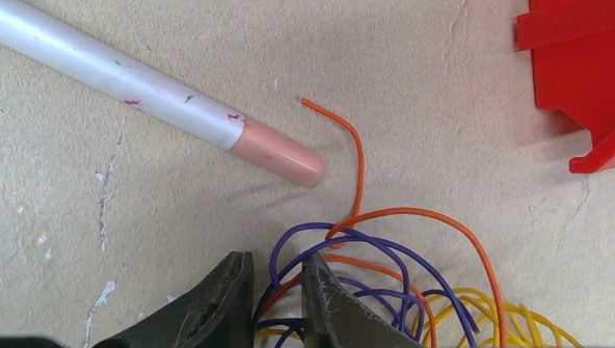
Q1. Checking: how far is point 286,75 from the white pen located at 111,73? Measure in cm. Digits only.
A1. 5.6

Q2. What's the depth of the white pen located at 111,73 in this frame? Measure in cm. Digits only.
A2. 12.5

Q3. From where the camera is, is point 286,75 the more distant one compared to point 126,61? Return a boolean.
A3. True

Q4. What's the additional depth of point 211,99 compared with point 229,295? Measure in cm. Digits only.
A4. 3.7

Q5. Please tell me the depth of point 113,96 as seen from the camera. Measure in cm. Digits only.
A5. 13.0

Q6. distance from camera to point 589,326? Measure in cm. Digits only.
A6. 21.4

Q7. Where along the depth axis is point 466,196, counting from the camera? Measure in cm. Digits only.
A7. 18.3

